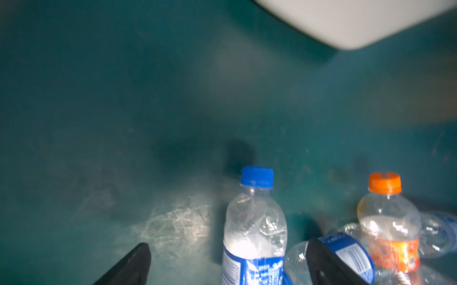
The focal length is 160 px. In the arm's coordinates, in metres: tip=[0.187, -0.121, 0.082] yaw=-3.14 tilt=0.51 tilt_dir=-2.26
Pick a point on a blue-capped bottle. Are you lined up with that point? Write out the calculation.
Blue-capped bottle: at (255, 222)
Spot straight below the gripper: (198, 204)
Offset right in the image: about 0.037 m
Offset up in the image: about -0.002 m
Image right, in the arm's axes = (cos(yaw), sin(yaw)) = (cos(-3.14), sin(-3.14)) = (-1.000, -0.002)
Image up, in the arm's axes = (-sin(yaw), cos(yaw)) = (0.002, -1.000)
Move = offset right * image right + offset up * image up = 0.037 * (-1.000, -0.002) + (-0.002) * (0.002, -1.000) = (-0.037, 0.002) m
Goal = tip + move = (0.187, -0.121) + (-0.037, 0.002) = (0.150, -0.119) m
Length of the move = sqrt((-0.037)^2 + 0.002^2) = 0.037 m
Lined up (within 0.02 m)? 0.037 >= 0.02, so no
